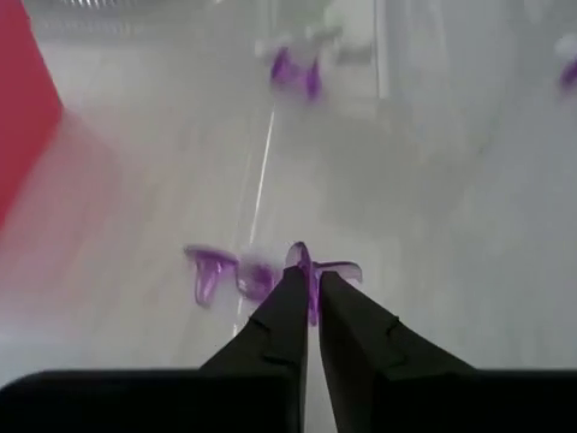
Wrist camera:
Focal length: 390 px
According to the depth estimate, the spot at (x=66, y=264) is 0.166 m from the camera.
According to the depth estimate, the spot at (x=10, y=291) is 0.160 m from the camera.
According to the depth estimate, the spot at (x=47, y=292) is 0.159 m from the camera.
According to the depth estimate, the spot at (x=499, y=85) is 0.219 m from the camera.
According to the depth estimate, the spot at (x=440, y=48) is 0.237 m from the camera.
